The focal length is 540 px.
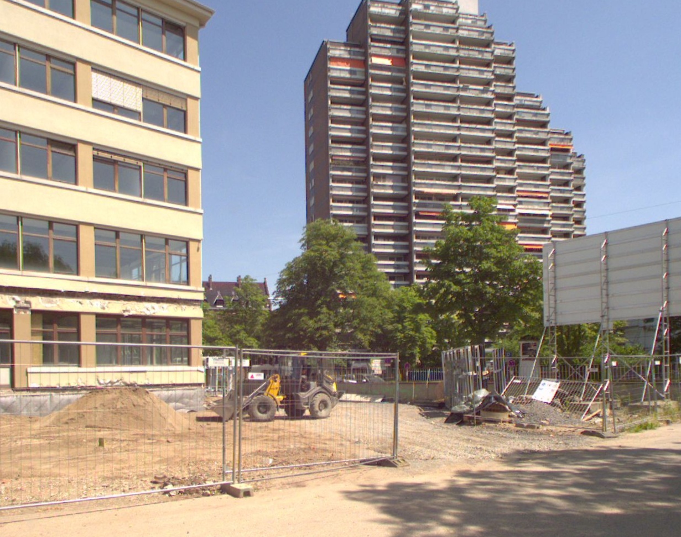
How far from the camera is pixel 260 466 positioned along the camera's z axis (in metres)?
8.84

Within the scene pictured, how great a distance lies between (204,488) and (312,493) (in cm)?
155

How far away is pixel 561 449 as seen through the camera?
11312 millimetres

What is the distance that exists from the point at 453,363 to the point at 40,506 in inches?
664

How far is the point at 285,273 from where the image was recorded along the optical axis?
143 ft

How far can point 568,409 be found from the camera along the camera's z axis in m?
20.1

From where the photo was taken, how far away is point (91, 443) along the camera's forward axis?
1149 centimetres

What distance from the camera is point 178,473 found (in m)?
8.05

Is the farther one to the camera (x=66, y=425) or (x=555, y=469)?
(x=66, y=425)

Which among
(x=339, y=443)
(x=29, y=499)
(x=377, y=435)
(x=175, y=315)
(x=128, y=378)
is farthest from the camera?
(x=175, y=315)

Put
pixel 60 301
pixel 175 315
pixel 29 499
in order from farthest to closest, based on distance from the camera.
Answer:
pixel 175 315
pixel 60 301
pixel 29 499

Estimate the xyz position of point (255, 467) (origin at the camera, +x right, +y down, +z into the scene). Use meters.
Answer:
(-1.29, 2.96, 7.67)

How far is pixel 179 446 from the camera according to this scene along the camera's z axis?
11139mm

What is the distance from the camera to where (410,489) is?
7053 mm

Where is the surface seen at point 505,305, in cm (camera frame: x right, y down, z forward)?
(847, 206, 2966)

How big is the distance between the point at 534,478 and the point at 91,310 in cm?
2196

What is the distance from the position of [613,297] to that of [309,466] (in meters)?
17.8

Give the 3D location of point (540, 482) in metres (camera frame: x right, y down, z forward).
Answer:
(2.87, 3.05, 7.71)

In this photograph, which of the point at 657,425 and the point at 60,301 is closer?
the point at 657,425

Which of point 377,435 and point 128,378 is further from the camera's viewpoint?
point 128,378

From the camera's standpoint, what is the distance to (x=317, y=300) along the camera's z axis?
132 feet

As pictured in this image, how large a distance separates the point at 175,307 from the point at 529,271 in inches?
713

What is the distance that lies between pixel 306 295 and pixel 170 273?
12598 mm
